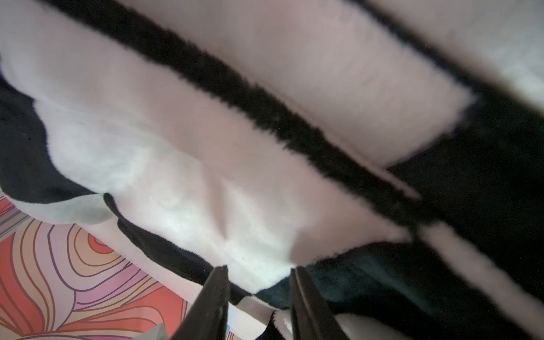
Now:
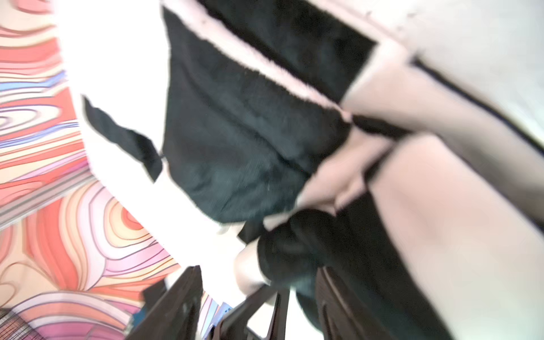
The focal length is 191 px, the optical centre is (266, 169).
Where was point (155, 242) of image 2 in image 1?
[130, 263]
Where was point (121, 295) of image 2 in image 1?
[97, 327]
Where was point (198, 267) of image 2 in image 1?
moved
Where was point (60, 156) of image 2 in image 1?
out of view
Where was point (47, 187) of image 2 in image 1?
out of view
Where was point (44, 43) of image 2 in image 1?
out of view
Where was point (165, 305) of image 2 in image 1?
on the gripper
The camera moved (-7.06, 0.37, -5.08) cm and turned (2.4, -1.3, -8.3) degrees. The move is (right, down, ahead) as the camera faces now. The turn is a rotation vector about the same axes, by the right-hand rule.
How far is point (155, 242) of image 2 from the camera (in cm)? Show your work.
Match in image 1: (130, 263)
Lens distortion: small, but non-square pixels can throw off triangulation
Depth ≈ 63.9 cm
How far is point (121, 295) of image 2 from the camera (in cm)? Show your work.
Match in image 1: (97, 327)
Lens distortion: small, but non-square pixels can throw off triangulation
Depth ≈ 54.8 cm
